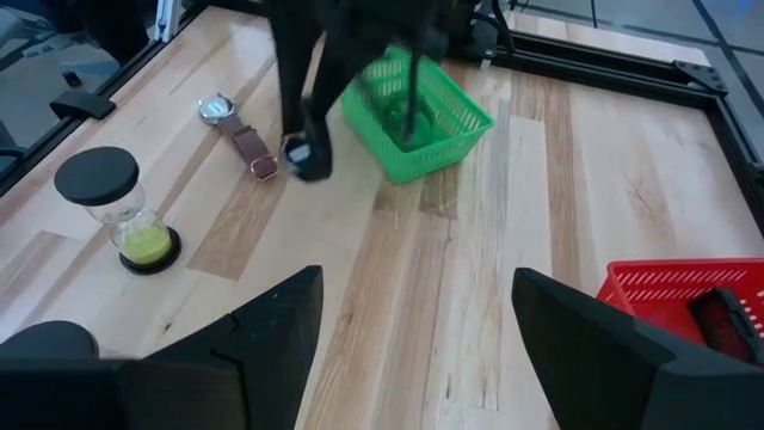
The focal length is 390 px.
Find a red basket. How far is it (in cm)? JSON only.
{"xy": [648, 288], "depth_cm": 32.2}
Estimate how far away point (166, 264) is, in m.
0.319
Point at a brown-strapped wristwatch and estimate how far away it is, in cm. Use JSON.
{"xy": [219, 114], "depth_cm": 42.1}
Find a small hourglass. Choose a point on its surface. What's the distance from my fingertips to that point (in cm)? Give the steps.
Where the fingertips would meet: at (419, 282), depth ≈ 10.9 cm
Small hourglass: at (97, 177), depth ≈ 24.5 cm
Ahead = object depth - fingertip depth = 24.5 - 10.9 = 13.6 cm
Right of the fingertips ≈ -19.2 cm
Down from the fingertips ≈ -4.3 cm
Straight-line distance = sqrt(ahead^2 + right^2 + down^2) = sqrt(13.6^2 + (-19.2)^2 + (-4.3)^2) = 23.9 cm
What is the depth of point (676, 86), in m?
0.534
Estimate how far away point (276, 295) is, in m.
0.085
